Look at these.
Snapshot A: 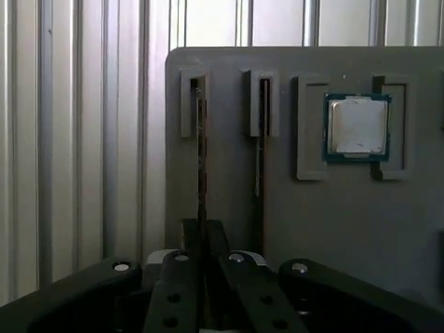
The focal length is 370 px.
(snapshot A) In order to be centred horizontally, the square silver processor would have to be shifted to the left.
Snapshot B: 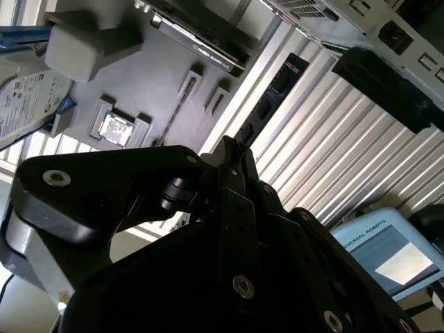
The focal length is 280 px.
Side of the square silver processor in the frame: left.
